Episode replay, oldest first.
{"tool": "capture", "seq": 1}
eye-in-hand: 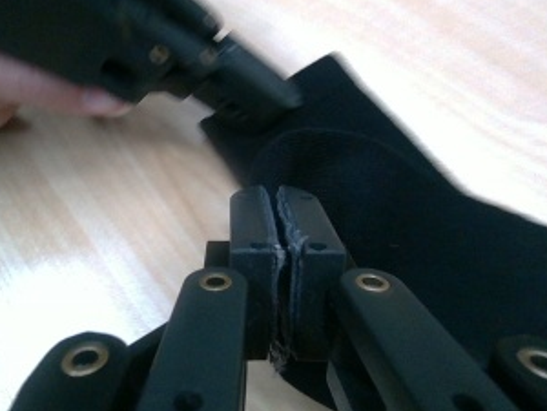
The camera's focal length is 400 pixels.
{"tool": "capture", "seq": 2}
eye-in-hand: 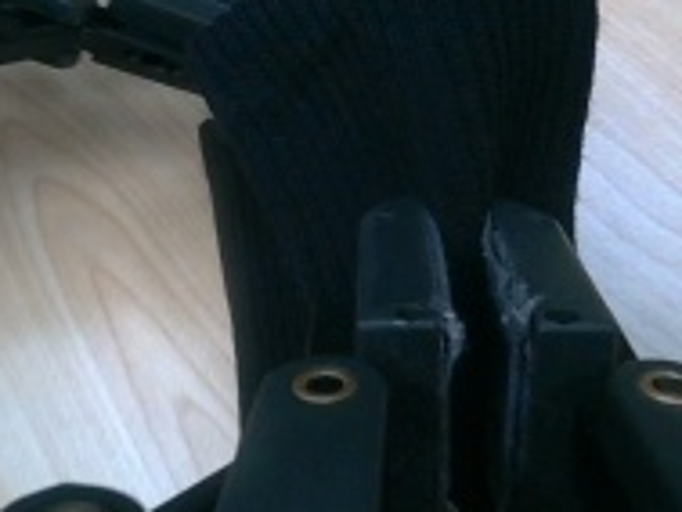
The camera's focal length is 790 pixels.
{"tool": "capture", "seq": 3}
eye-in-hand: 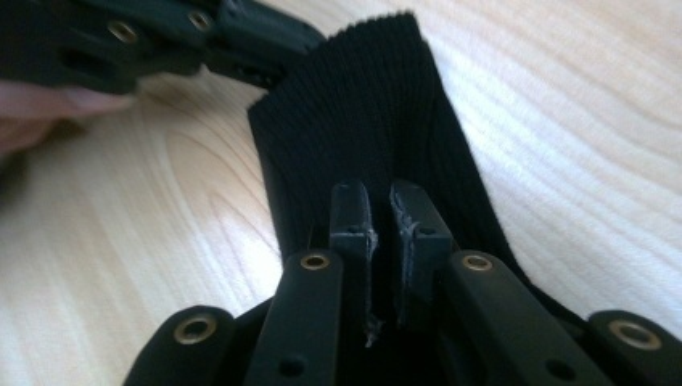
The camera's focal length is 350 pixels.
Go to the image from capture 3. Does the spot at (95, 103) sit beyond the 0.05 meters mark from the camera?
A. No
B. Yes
B.
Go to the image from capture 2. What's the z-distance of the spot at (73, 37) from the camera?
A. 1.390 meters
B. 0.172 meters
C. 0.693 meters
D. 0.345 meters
B.
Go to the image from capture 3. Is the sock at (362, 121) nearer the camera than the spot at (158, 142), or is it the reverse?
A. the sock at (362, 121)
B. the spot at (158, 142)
A.
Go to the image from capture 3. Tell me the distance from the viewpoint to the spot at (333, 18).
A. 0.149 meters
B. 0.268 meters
A.
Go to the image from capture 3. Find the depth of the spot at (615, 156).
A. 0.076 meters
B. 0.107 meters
B.
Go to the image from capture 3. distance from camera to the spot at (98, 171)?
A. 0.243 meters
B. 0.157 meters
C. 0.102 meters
B.
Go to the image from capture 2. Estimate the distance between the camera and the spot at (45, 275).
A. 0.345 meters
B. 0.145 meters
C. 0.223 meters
C.
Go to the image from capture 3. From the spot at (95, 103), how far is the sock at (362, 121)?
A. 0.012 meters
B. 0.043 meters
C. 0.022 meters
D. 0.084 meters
D.
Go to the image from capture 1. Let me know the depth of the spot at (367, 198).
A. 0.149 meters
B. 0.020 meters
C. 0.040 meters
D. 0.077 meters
A.
